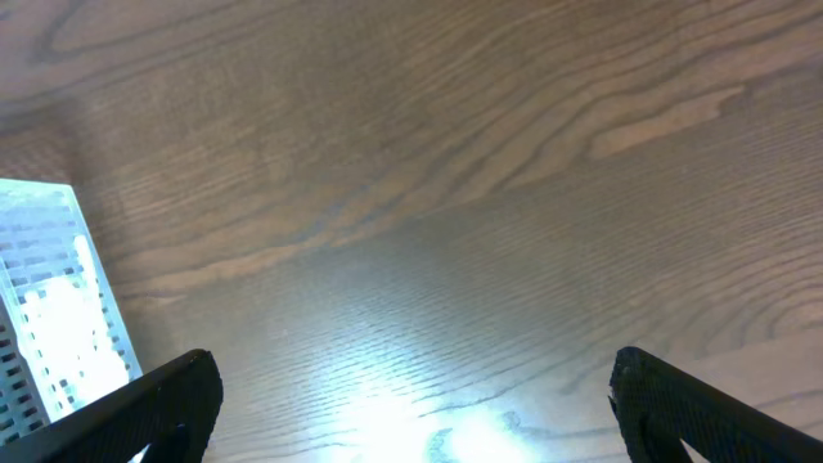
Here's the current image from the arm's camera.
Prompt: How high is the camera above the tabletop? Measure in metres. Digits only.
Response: 0.344

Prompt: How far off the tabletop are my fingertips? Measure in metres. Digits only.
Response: 0.253

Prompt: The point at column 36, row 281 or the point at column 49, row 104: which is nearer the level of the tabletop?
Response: point at column 49, row 104

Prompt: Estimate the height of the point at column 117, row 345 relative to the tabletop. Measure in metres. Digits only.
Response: 0.016

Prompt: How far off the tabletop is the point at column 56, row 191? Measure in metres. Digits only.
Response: 0.018

